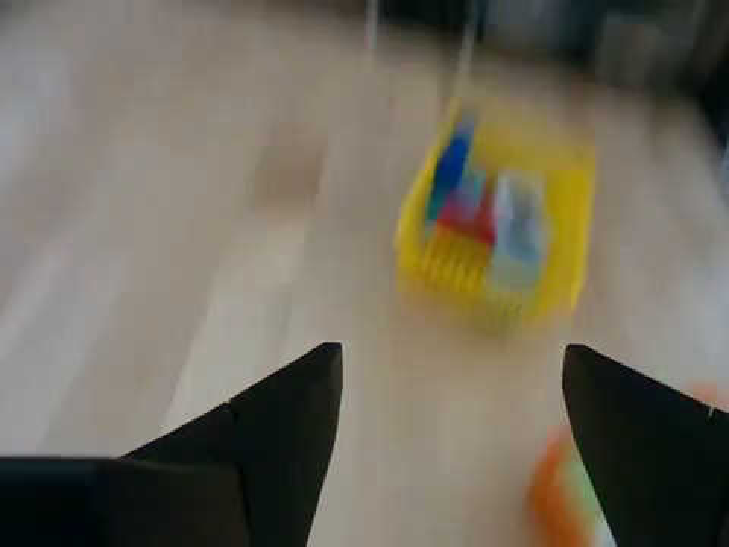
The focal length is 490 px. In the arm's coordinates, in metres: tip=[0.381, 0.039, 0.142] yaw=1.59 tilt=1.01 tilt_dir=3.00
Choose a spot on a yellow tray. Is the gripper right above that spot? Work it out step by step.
Yellow tray: at (500, 228)
Going straight down, the gripper lands at: (346, 510)
Offset right in the image ~ 0.081 m
Offset up in the image ~ 0.163 m
Image right, in the arm's axes = (cos(yaw), sin(yaw)) = (cos(1.59), sin(1.59)) = (-0.019, 1.000)
Image up, in the arm's axes = (-sin(yaw), cos(yaw)) = (-1.000, -0.019)
Move = offset right * image right + offset up * image up = 0.081 * (-0.019, 1.000) + 0.163 * (-1.000, -0.019) = (-0.165, 0.078) m
Target = tip + move = (0.381, 0.039) + (-0.165, 0.078) = (0.216, 0.117) m
Distance to move = sqrt((-0.165)**2 + 0.078**2) = 0.183 m
Lined up (within 0.02 m)? 0.183 >= 0.02, so no
